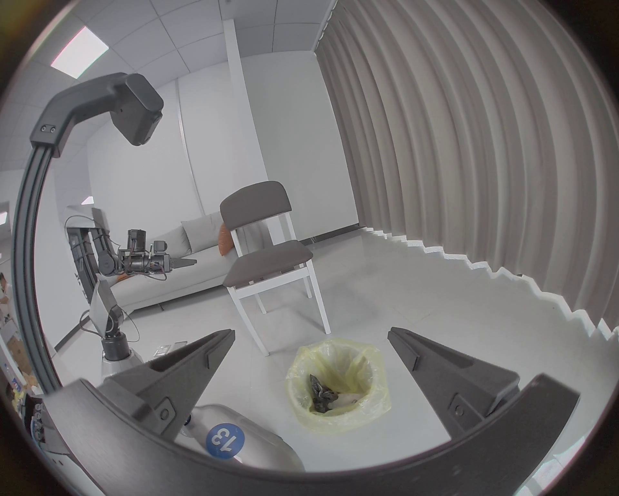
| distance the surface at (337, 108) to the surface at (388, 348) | 2.7 metres |
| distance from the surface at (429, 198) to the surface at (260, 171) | 1.4 metres |
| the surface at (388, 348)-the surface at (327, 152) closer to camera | The surface at (388, 348) |
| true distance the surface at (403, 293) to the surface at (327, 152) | 2.0 metres |
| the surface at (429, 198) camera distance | 1.1 metres |
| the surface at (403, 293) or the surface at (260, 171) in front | The surface at (403, 293) |
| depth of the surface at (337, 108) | 1.9 metres |
